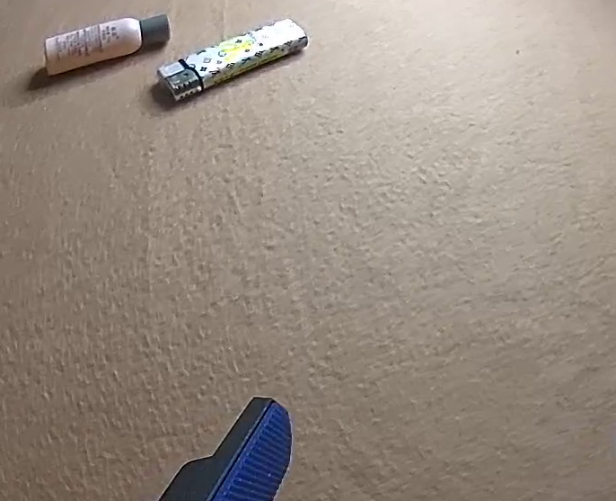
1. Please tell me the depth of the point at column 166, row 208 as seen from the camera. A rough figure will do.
242 mm
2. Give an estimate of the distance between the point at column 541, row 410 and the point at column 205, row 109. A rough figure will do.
213 mm
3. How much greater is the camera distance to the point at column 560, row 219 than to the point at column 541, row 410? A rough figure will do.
50 mm
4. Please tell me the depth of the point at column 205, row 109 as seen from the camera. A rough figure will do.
273 mm
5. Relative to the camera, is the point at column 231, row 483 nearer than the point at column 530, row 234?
yes
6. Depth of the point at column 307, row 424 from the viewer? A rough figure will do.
200 mm
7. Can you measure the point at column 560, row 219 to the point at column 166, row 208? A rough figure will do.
191 mm
